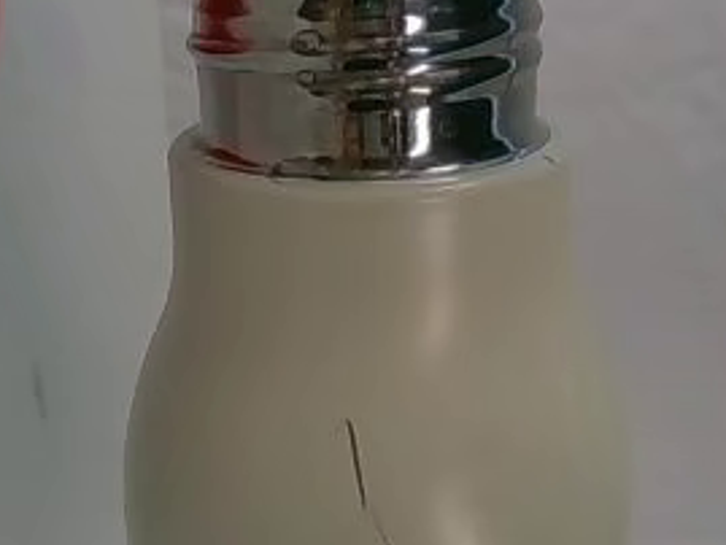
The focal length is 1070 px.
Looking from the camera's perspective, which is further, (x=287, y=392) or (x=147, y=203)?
(x=147, y=203)

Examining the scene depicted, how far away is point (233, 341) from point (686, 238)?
450 millimetres

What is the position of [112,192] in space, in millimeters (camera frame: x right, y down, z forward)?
(-102, -32, 431)

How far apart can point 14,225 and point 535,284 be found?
25.2cm

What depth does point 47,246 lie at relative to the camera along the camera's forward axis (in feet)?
1.193

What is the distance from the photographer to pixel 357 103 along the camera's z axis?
0.114m

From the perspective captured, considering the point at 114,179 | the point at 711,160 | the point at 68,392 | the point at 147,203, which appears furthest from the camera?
the point at 711,160

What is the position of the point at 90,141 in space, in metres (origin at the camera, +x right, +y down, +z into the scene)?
(-0.107, -0.051, 0.417)

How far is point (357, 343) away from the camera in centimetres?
11.9

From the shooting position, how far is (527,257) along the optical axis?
4.86 inches

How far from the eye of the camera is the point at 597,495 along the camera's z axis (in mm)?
135

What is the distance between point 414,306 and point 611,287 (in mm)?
435

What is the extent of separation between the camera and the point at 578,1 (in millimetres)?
560

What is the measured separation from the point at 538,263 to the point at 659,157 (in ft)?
1.450

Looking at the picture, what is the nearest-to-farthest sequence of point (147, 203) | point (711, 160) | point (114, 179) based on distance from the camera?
point (114, 179)
point (147, 203)
point (711, 160)

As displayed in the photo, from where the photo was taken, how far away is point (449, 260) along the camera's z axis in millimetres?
118

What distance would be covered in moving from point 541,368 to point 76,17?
0.338m

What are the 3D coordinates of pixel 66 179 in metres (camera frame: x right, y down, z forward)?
(-0.109, -0.034, 0.388)

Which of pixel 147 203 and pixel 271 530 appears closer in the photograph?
pixel 271 530

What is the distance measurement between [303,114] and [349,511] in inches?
1.79

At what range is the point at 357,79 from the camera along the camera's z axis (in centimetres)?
11.3

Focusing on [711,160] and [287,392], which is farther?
[711,160]

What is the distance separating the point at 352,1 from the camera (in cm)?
11.1
